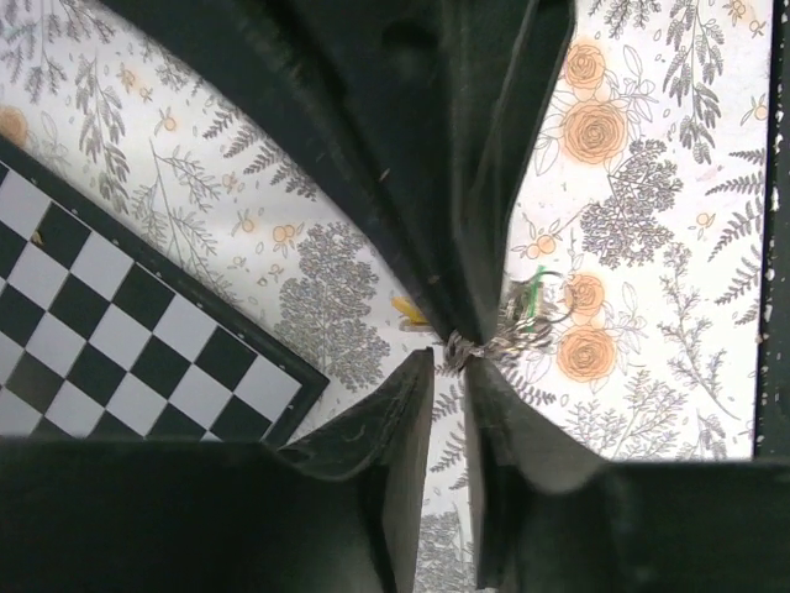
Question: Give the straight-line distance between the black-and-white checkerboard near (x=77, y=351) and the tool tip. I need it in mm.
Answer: 354 millimeters

